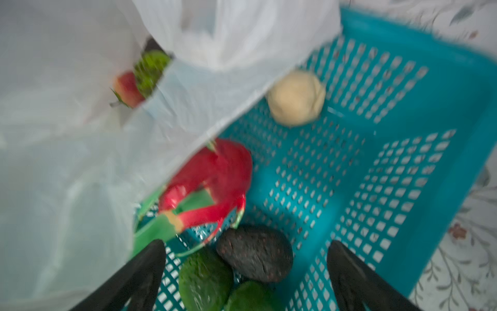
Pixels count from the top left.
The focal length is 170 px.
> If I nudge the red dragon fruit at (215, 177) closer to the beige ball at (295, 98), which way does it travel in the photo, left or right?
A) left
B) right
B) right
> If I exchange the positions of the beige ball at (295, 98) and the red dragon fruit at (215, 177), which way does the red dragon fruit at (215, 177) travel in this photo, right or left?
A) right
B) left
A) right
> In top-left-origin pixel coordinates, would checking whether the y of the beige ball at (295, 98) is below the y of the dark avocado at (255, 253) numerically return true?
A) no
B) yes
B) yes
